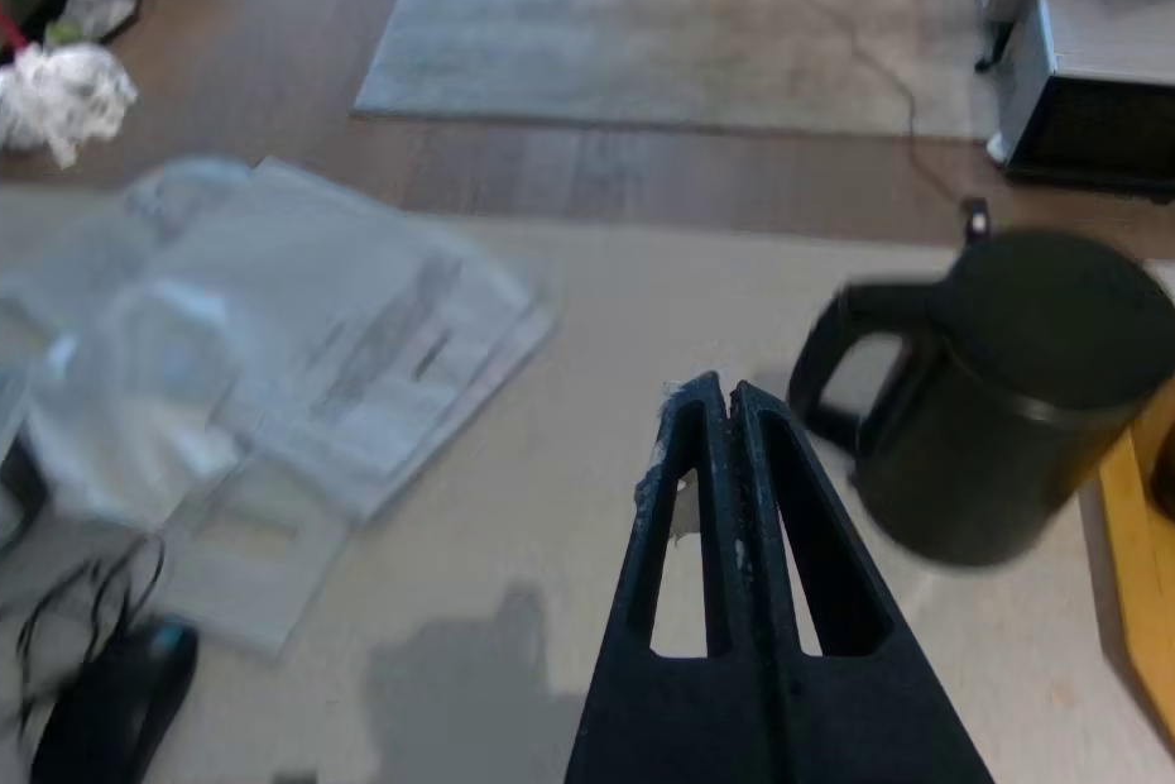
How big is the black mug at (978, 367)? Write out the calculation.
Real span: about 20.3 cm
Endpoints: (864, 503), (1087, 239)
Apparent span = sqrt((1087 - 864)^2 + (503 - 239)^2) = 346 px
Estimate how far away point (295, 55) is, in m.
2.094
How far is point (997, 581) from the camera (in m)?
0.534
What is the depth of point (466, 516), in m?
0.559
